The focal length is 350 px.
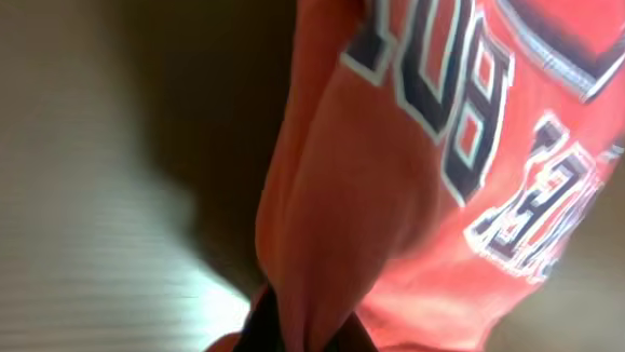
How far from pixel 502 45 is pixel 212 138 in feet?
0.49

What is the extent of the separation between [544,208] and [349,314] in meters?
0.20

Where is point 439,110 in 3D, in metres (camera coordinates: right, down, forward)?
(0.062, -0.032, 0.173)

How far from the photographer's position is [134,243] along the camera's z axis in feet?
0.47

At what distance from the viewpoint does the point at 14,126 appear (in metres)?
0.12

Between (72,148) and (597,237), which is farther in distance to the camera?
(597,237)

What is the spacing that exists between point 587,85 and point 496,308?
143 millimetres

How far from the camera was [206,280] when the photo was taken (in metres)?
0.16

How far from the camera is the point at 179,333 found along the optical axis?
0.526ft

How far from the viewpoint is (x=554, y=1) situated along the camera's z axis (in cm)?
17.5

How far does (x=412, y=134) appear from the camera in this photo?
0.17 metres

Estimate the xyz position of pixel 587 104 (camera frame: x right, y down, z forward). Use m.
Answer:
(0.159, -0.041, 0.204)

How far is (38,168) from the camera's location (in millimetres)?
123

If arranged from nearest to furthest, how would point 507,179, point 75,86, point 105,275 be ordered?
point 75,86 → point 105,275 → point 507,179

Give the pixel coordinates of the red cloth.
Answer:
(313, 297)

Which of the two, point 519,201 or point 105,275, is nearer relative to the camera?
point 105,275

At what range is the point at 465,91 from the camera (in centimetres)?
17.7

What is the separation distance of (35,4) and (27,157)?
51 millimetres
